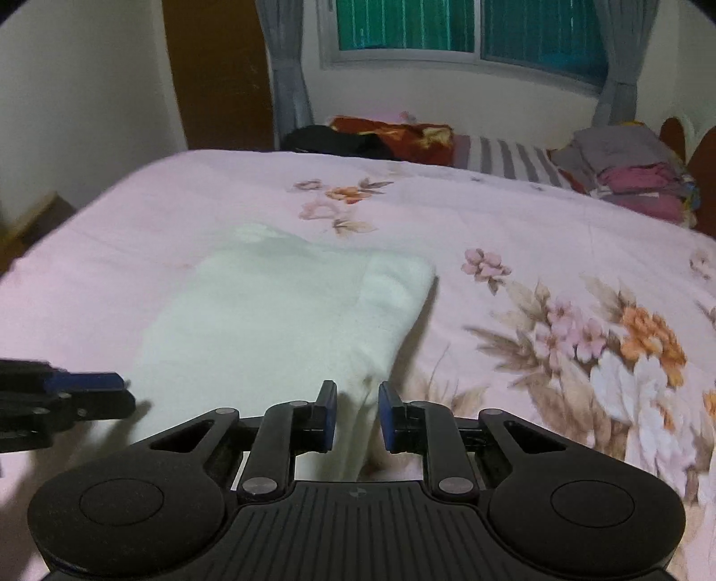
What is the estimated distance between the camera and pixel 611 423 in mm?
163

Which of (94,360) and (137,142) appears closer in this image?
(94,360)

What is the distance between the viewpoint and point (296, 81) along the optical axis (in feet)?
5.176

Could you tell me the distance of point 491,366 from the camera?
20.5 centimetres

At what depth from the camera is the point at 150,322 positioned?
245mm

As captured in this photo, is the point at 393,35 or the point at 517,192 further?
the point at 393,35

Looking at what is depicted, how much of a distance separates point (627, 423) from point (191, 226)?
46.3 centimetres

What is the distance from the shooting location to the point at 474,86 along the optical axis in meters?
1.422

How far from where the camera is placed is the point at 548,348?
0.699 ft

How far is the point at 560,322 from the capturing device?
0.230m

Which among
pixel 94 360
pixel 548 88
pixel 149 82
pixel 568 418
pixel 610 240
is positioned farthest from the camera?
pixel 149 82

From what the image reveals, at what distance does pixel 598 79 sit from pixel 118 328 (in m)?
2.206

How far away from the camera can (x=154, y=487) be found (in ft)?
0.158

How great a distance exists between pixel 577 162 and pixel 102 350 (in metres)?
1.741

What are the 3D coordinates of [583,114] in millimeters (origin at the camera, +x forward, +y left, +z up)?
(1282, -1229, 1067)

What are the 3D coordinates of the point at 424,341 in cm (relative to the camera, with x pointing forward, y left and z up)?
(22.3, -4.4, -2.2)

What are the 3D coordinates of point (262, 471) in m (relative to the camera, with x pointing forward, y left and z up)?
(0.062, 0.020, -0.034)

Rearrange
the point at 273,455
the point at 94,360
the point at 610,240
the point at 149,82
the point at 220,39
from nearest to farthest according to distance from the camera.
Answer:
the point at 273,455 < the point at 94,360 < the point at 610,240 < the point at 220,39 < the point at 149,82

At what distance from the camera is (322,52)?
1.511m

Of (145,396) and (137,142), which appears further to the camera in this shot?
(137,142)

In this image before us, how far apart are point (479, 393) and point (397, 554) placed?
0.548ft

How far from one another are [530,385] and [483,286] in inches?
3.86

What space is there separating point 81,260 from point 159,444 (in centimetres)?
41.2
